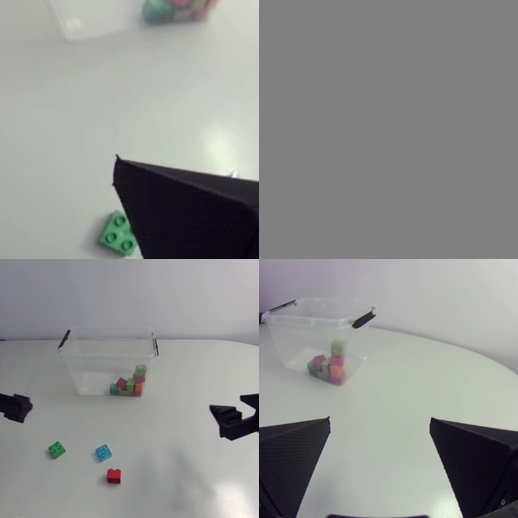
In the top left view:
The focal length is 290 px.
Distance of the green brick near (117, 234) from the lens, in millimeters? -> 238
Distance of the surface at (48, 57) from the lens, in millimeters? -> 317
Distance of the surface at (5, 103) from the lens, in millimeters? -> 282
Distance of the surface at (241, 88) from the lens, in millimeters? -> 364
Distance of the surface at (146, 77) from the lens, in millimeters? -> 335
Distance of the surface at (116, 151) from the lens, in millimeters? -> 290
